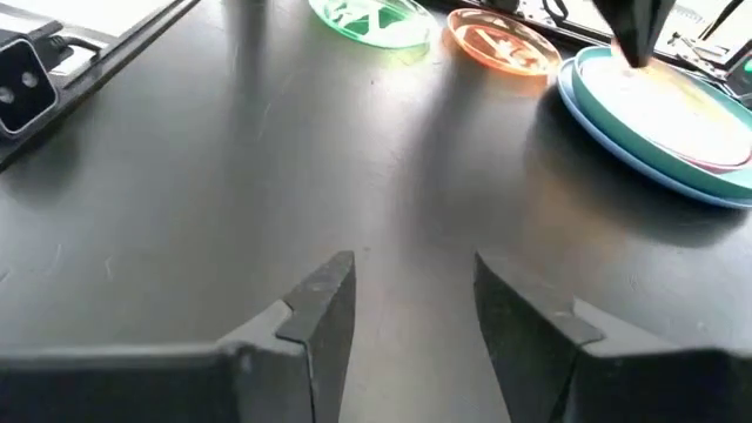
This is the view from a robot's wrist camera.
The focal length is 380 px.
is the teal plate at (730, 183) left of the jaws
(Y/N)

N

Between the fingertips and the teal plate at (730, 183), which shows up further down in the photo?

the fingertips

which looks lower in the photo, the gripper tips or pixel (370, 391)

pixel (370, 391)

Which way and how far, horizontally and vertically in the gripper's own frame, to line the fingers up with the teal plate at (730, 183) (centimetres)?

32.0 right; 4.4 down

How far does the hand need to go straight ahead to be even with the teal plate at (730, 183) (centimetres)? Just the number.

24.9

